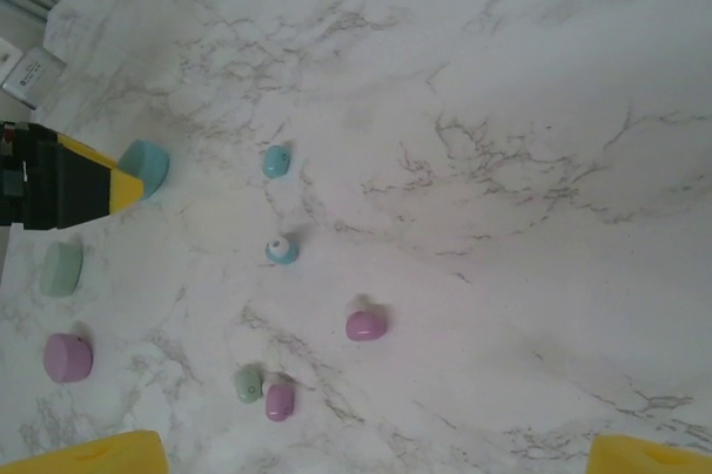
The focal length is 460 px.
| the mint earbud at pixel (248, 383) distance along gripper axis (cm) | 16.2 |
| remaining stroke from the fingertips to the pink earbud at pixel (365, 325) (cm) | 13.6 |
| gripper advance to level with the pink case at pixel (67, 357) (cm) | 27.9 |
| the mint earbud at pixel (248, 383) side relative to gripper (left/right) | left |
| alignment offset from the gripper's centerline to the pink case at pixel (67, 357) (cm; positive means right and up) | (-29.1, -18.5) |
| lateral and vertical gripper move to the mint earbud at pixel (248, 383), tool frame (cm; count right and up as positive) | (-8.2, -11.7) |
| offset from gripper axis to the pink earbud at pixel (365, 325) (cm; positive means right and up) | (-0.6, -5.7) |
